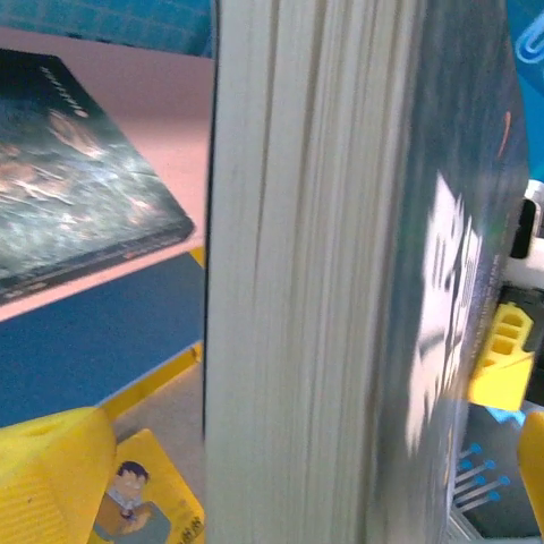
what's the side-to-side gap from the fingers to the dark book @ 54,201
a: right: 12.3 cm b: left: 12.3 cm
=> b
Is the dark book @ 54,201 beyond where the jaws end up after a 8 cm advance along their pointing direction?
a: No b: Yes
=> b
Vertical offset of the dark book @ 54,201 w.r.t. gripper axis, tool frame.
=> Up: 0.9 cm
